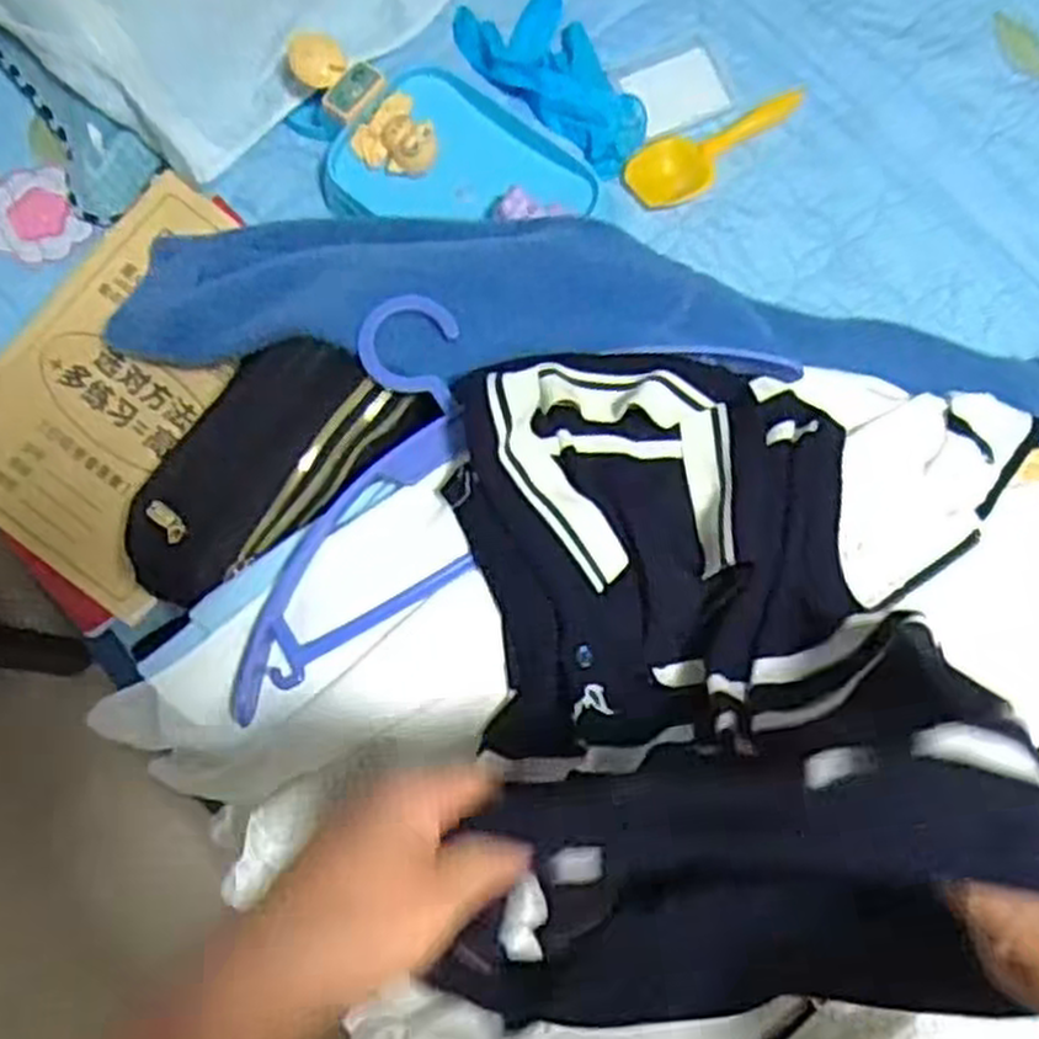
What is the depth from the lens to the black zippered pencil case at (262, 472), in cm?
61.5
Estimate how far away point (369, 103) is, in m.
0.731
